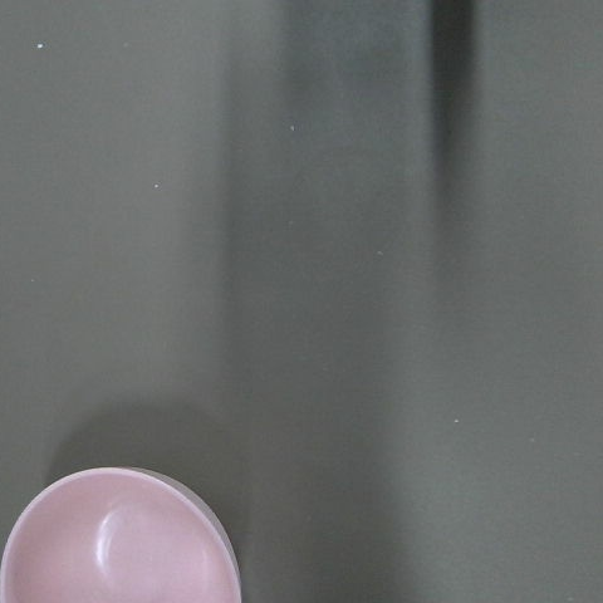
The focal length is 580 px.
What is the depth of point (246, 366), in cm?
34.9
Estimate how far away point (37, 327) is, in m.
0.381
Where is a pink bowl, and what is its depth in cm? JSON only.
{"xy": [108, 534], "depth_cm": 35.3}
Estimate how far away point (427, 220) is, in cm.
32.8
